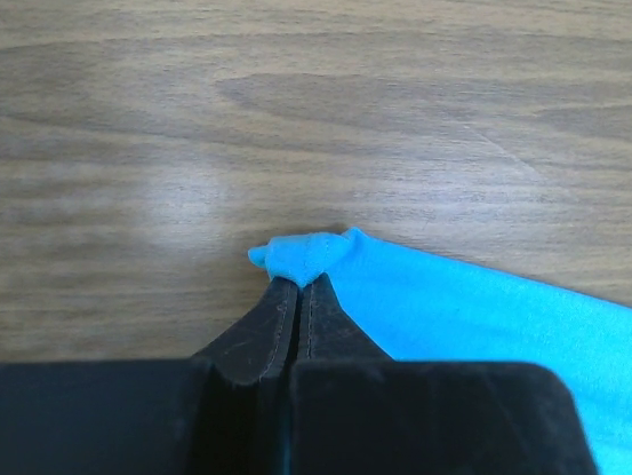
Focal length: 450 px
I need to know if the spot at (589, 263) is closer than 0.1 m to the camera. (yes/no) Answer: no
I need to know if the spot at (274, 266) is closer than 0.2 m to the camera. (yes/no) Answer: yes
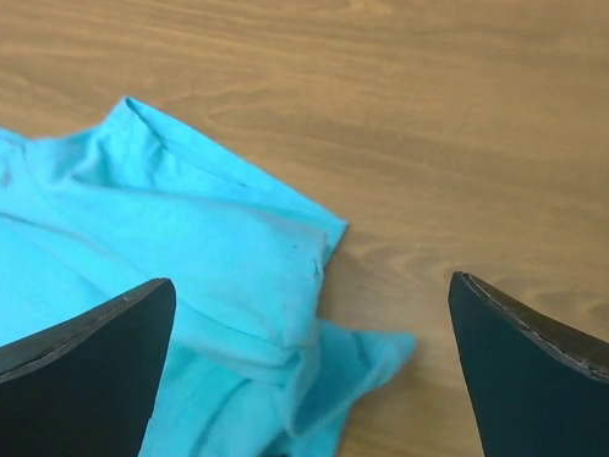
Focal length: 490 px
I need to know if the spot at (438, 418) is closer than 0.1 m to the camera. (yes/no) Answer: no
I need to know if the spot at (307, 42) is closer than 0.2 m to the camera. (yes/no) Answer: no
